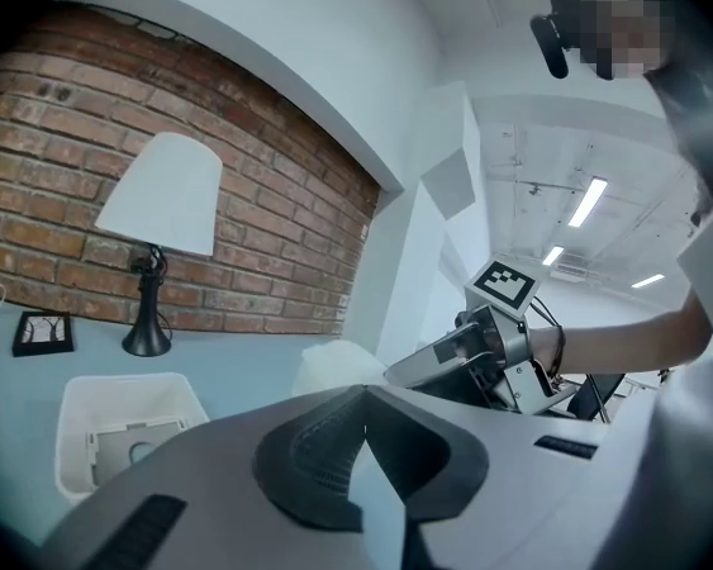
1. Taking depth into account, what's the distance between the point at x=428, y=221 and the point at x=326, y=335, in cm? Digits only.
68.7
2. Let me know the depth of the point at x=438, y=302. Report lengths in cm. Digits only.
193.1
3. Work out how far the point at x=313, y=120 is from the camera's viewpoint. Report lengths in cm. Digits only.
52.3
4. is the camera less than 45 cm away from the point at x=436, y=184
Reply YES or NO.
NO.
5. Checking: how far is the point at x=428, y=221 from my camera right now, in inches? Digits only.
32.9
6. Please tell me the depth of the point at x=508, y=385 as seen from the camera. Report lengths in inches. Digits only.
5.1
